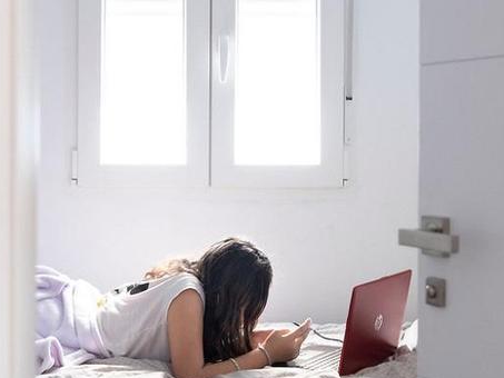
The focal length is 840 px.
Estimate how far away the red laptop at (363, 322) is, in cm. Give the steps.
Endpoints: (309, 368), (410, 269)
Physical span ≈ 38.8 cm
Span in the image = √((410 − 309)² + (368 − 269)²) = 141 px
Depth = focal length × physical span / span in the image = 840 × 38.8 / 141 = 231.1 cm
